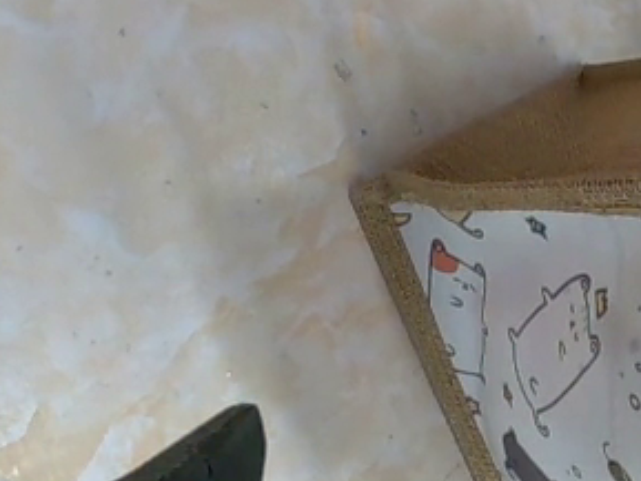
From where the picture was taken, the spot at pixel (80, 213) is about 30.5 centimetres away.
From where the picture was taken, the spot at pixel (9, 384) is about 29.6 centimetres away.
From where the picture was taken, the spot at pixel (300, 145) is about 33.9 centimetres away.
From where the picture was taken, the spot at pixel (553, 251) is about 26.4 centimetres away.
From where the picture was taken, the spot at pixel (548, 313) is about 27.6 centimetres away.
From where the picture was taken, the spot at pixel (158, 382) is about 31.7 centimetres away.
